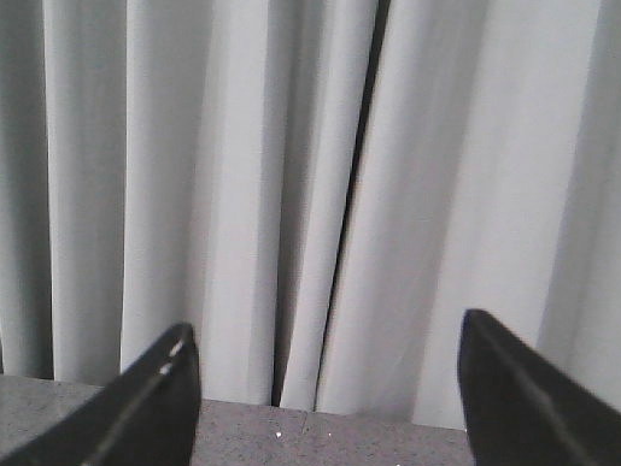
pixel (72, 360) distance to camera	29.6in
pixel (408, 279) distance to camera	27.0in
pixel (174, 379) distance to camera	3.9in
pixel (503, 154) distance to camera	24.8in
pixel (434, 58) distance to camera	23.9in
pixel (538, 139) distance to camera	24.0in
